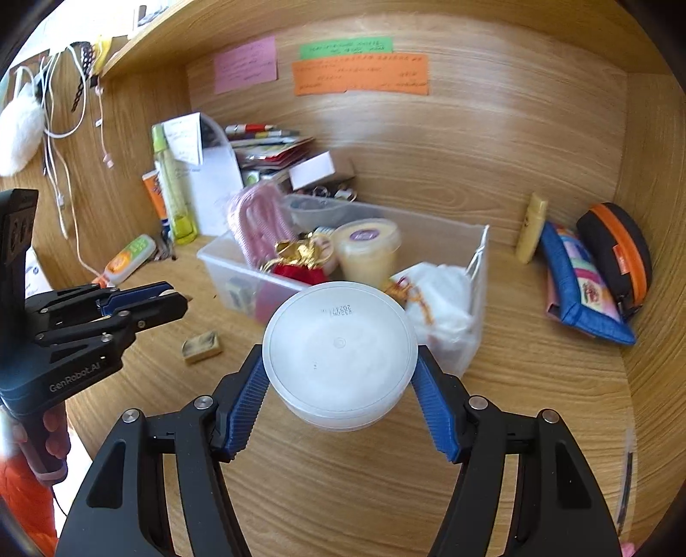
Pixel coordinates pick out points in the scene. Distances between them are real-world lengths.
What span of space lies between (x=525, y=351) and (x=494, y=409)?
199mm

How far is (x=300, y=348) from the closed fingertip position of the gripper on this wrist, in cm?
3.4

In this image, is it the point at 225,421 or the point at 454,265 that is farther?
the point at 454,265

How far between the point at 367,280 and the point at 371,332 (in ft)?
0.478

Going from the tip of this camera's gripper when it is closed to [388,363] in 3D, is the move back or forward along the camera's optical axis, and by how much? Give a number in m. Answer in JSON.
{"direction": "back", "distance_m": 0.036}

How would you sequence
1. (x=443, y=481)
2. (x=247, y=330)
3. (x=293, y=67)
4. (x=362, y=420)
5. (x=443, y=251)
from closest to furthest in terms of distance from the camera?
(x=362, y=420), (x=443, y=481), (x=247, y=330), (x=443, y=251), (x=293, y=67)

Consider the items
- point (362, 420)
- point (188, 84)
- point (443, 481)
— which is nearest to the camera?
point (362, 420)

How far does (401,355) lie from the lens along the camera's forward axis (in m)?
0.095

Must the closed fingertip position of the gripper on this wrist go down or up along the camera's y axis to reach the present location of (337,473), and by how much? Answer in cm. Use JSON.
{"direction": "down", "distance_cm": 9.2}

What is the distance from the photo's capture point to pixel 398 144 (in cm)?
34.0

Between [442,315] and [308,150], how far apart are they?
1.143ft

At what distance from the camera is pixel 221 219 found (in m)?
0.394

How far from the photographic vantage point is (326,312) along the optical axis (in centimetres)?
11.0

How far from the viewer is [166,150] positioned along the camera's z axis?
31.4 centimetres

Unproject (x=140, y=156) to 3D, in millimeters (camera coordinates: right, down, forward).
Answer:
(-367, -238, 346)

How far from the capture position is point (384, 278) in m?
0.248

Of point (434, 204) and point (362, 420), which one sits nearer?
point (362, 420)

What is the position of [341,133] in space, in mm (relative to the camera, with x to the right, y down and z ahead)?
(4, -235, 362)

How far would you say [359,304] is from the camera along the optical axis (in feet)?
0.360

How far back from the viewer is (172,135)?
29.0cm

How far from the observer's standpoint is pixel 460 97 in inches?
10.26

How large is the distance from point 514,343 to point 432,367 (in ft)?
0.634

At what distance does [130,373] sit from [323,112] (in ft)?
1.435

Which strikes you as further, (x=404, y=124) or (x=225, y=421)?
(x=404, y=124)

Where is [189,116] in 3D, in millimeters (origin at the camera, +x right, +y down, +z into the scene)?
(-186, -210, 241)

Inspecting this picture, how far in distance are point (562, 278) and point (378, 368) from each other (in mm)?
259

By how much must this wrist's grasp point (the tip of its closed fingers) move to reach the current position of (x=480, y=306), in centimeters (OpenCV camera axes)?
(9.2, -2.2, 2.7)
